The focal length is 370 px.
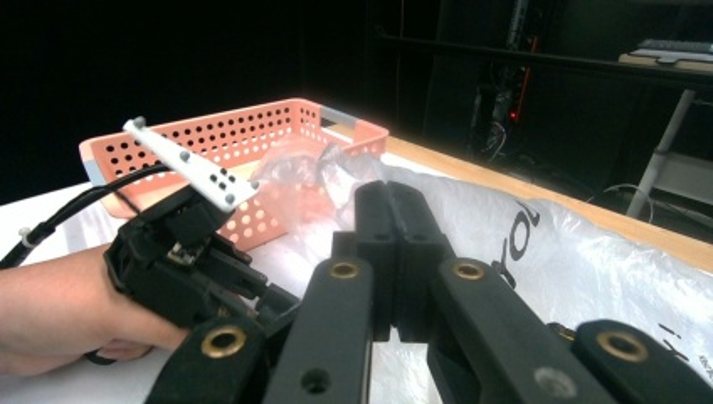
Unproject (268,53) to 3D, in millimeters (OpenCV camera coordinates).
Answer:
(-300, -519, 1258)

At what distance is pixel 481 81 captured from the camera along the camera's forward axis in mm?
1760

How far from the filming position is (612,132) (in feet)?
4.737

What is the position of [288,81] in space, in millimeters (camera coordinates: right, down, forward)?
(-249, -454, 1364)

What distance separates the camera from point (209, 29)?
1.078 m

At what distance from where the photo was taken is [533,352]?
0.172 ft

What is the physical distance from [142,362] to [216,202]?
144mm

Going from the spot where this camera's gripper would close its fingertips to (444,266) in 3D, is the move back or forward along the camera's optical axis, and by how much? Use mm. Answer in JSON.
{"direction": "back", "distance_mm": 37}

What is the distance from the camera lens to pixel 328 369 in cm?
5.0

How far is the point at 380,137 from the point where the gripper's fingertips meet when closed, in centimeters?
31.7

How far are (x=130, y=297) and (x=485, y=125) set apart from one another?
1.897 metres

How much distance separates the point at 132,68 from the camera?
0.962 metres

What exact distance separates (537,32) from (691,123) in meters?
0.811

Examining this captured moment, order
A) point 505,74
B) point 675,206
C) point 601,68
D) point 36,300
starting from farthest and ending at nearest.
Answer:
point 505,74
point 675,206
point 601,68
point 36,300

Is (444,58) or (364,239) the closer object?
(364,239)

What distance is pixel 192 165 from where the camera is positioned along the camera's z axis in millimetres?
209

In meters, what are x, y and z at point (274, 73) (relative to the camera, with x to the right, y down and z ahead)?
(-0.287, -0.466, 1.306)

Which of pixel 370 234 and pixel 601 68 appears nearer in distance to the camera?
pixel 370 234

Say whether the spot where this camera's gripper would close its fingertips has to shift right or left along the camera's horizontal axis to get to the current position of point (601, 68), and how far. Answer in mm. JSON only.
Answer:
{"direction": "right", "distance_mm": 605}

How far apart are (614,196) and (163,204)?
172.8 centimetres

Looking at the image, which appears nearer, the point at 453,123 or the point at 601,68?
the point at 601,68

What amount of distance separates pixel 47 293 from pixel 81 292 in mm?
17

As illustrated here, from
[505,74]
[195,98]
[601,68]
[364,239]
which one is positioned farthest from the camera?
[505,74]

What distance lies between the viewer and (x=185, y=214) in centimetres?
21.1

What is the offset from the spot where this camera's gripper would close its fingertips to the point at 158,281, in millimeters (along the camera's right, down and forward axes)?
(-120, 36, 93)

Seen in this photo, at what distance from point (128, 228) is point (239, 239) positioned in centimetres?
14.0

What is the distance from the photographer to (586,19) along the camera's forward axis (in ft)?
5.223
